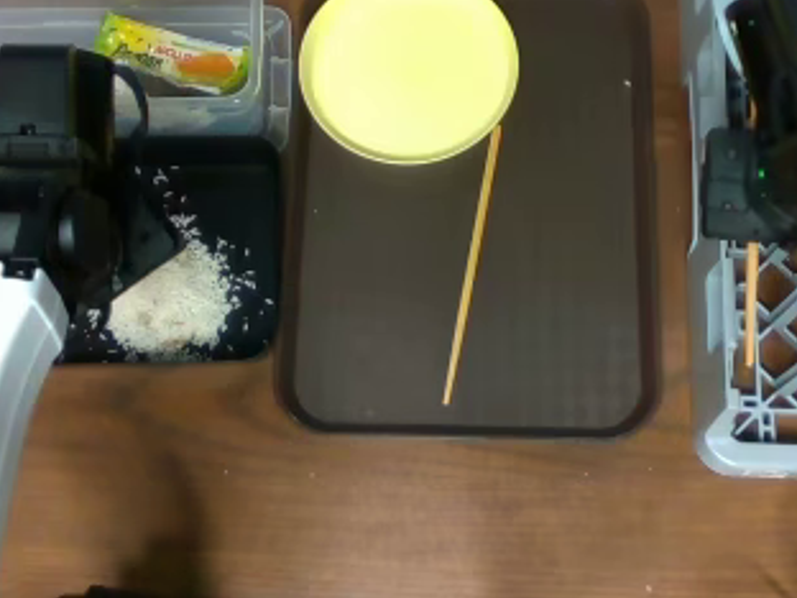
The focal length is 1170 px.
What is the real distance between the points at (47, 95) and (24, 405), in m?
0.162
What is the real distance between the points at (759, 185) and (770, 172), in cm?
2.5
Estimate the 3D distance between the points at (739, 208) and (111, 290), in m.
0.379
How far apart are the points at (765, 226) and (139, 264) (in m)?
0.376
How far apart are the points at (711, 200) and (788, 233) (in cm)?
4.9
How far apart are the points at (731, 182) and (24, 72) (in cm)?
40.4
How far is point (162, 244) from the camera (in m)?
0.706
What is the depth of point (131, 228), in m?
0.704
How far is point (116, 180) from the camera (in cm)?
70.6
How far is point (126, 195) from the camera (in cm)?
70.6
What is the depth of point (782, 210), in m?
0.646
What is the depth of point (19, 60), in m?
0.585
